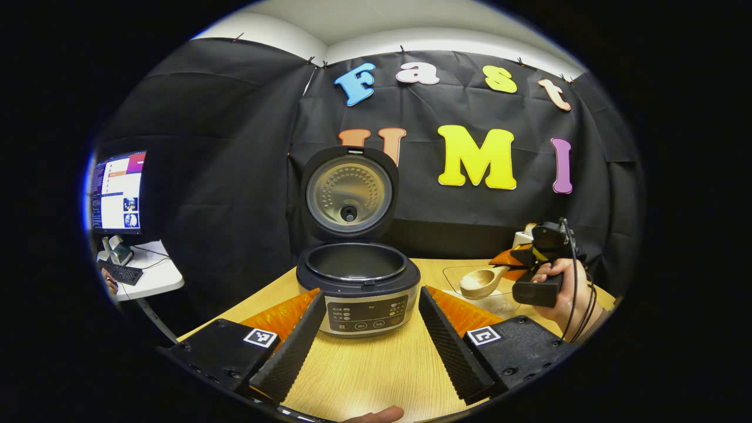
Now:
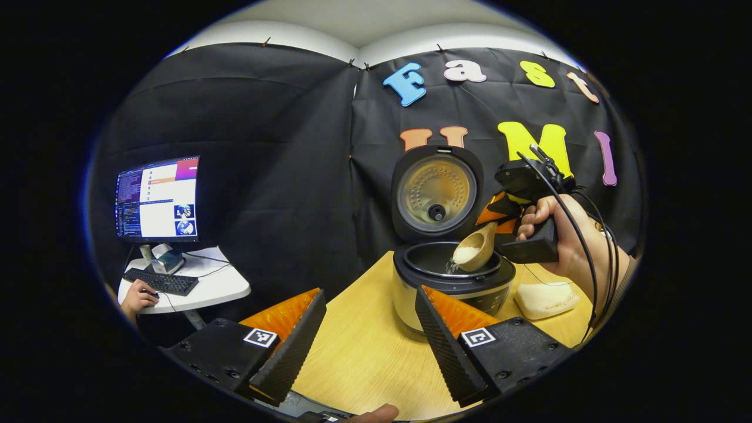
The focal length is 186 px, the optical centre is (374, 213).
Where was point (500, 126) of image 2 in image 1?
[441, 129]
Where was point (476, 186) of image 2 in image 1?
[391, 188]
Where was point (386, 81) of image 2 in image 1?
[338, 80]
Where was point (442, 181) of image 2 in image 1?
[355, 182]
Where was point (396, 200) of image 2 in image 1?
[306, 199]
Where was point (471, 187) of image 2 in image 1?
[386, 189]
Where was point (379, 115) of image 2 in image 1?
[324, 114]
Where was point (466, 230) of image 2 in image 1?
[381, 232]
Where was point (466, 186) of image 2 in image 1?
[380, 188]
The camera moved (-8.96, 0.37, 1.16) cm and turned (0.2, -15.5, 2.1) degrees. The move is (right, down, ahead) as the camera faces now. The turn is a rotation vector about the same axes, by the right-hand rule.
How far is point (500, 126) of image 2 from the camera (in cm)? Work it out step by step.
Same point in image 1: (441, 129)
Lens distortion: too large to triangulate
Estimated depth ≈ 56.2 cm
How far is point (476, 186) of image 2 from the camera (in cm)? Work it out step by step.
Same point in image 1: (391, 188)
Lens distortion: too large to triangulate
Estimated depth ≈ 38.5 cm
